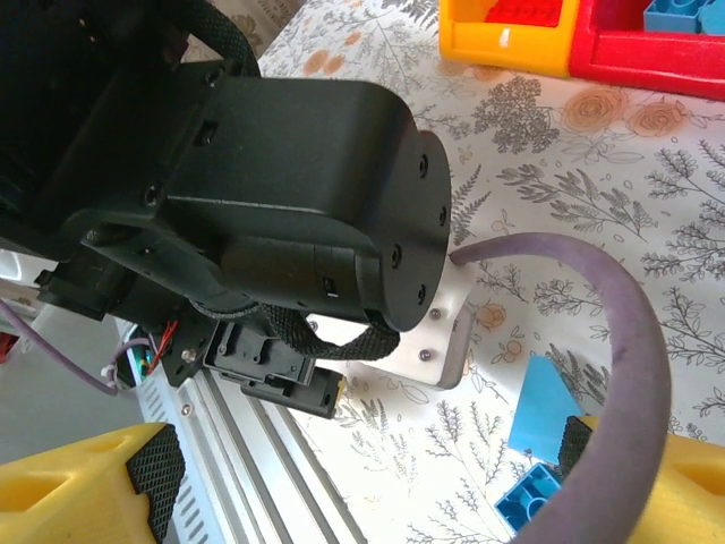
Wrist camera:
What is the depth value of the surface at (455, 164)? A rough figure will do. 35 centimeters.
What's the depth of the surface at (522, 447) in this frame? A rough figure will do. 21 centimeters.
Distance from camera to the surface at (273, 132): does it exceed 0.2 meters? Nope.
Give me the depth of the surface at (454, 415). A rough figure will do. 27 centimeters.
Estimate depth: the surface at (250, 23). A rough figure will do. 68 centimeters.
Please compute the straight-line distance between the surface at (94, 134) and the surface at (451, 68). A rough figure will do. 36 centimeters.
